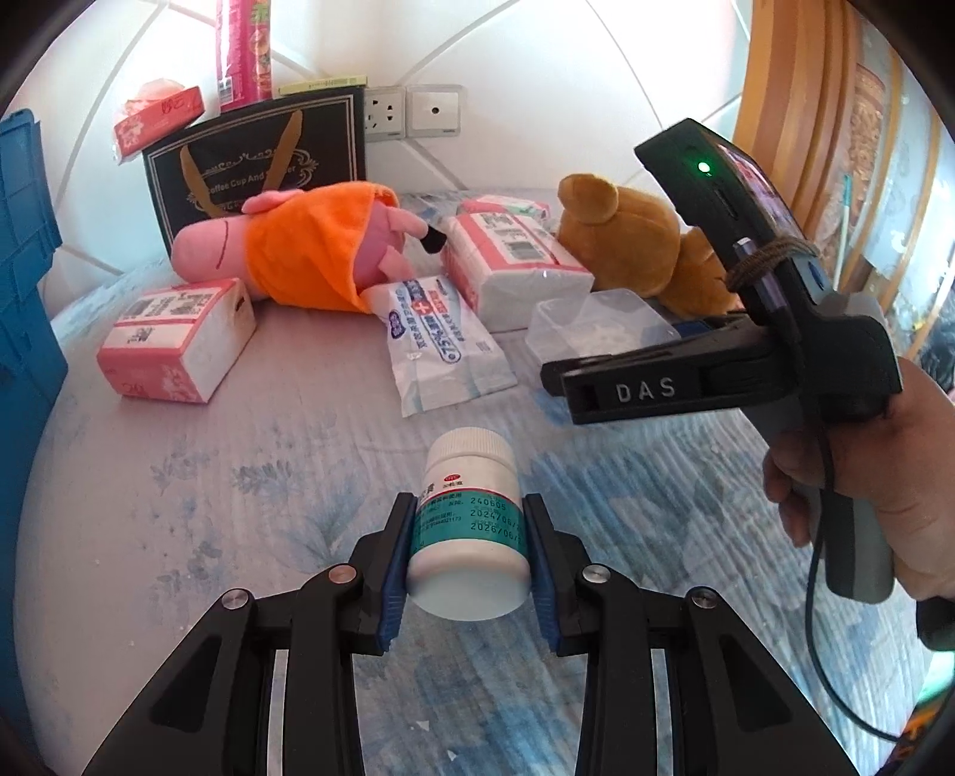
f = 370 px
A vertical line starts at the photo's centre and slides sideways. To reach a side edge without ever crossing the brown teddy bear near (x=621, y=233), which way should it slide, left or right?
Left
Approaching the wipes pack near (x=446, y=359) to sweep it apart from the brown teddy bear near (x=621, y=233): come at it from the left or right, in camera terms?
Right
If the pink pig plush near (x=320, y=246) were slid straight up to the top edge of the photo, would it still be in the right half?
No
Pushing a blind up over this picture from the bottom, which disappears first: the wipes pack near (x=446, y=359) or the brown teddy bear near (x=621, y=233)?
The wipes pack
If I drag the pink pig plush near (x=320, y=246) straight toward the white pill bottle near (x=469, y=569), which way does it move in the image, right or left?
Right
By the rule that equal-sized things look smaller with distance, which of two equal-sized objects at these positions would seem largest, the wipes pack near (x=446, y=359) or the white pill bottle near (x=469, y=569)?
The white pill bottle
